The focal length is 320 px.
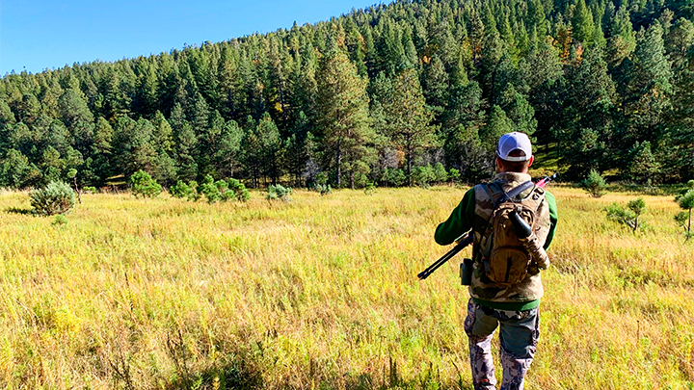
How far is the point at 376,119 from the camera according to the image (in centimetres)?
4244

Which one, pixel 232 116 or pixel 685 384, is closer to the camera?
pixel 685 384

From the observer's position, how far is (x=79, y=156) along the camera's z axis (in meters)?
59.8

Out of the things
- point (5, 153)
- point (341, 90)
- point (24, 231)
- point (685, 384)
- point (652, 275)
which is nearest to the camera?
point (685, 384)

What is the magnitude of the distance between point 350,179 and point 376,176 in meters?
4.46

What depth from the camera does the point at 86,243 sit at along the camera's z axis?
5852mm

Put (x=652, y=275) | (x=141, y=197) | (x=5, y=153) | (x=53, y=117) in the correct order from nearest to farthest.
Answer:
1. (x=652, y=275)
2. (x=141, y=197)
3. (x=5, y=153)
4. (x=53, y=117)

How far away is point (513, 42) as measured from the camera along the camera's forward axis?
6969 centimetres

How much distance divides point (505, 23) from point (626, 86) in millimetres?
38520

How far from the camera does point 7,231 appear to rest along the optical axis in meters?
6.42

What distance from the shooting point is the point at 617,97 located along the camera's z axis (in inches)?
1625

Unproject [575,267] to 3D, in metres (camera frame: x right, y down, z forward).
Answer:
(3.59, 1.13, 5.00)

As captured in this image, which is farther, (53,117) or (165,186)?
(53,117)

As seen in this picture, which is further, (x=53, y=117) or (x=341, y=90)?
(x=53, y=117)

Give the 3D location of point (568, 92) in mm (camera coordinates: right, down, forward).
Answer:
(31816, -14695, 45906)

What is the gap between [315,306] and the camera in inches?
143

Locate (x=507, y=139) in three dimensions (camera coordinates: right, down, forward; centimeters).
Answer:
(102, -36, 203)

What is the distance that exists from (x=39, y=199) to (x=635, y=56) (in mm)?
63598

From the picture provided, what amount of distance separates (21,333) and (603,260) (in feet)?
24.7

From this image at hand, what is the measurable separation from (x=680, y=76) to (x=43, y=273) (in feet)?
151

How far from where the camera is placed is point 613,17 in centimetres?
7369

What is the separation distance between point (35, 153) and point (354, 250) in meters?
84.0

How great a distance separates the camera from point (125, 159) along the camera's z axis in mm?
51938
